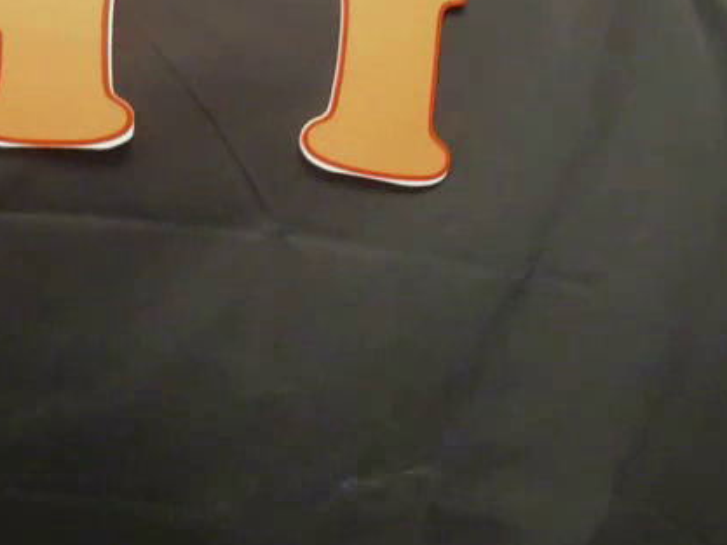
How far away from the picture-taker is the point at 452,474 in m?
0.77

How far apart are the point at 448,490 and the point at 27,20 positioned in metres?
0.86

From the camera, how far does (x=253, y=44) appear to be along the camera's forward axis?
53.3 cm

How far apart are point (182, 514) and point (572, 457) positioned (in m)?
0.61

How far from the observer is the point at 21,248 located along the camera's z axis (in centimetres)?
49.7

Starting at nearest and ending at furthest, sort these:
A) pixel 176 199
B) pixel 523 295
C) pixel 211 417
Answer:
pixel 176 199, pixel 211 417, pixel 523 295

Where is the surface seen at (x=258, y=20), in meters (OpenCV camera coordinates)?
(-0.074, -0.305, 0.528)

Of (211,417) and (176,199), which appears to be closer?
(176,199)

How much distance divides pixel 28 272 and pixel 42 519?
0.40 m

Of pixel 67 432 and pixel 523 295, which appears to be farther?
pixel 523 295

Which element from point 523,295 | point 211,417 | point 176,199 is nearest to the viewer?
point 176,199

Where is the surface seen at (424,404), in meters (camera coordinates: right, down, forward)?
(0.085, 0.187, 0.714)

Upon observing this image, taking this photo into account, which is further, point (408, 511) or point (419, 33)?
point (408, 511)

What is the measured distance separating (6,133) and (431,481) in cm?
73.4

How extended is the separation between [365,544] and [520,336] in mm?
415

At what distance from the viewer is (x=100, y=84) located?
1.594ft

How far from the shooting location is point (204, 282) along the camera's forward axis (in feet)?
1.89

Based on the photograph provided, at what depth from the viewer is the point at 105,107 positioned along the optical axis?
49.4cm

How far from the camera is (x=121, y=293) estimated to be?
1.798ft

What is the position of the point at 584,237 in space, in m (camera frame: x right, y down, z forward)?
(0.317, -0.071, 0.735)

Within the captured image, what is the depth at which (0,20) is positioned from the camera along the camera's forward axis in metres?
0.43

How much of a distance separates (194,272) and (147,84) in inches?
9.13

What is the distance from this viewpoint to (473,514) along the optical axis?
2.616ft
